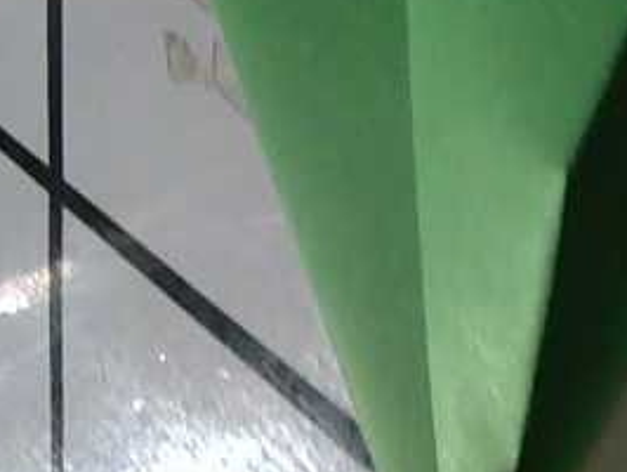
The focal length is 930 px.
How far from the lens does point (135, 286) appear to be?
0.115 m

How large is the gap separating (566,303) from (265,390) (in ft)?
0.140

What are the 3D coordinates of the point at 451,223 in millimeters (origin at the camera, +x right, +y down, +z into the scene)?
(10, -1, 70)

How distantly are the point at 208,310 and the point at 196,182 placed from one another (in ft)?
0.048

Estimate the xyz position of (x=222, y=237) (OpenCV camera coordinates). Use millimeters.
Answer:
(-10, 0, 98)

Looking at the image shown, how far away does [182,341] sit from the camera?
0.110 m

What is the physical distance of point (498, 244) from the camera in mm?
67

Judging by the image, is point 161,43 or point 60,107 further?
point 60,107

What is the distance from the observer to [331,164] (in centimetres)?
8.1

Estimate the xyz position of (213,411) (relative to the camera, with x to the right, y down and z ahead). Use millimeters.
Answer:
(-12, 21, 108)

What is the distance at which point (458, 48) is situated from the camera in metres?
0.065

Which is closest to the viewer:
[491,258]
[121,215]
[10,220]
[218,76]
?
[491,258]

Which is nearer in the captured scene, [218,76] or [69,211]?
[218,76]

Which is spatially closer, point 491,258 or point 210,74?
point 491,258

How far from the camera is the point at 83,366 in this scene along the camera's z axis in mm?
133

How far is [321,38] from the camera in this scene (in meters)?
0.079

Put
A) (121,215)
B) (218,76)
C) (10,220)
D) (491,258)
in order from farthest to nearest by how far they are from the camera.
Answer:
(10,220), (121,215), (218,76), (491,258)

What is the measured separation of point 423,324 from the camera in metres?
0.077

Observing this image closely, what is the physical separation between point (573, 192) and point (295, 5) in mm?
31

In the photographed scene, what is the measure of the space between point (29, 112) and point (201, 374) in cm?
4.6

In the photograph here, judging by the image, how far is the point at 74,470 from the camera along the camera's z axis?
0.145 meters

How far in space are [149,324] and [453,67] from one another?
6.2 centimetres
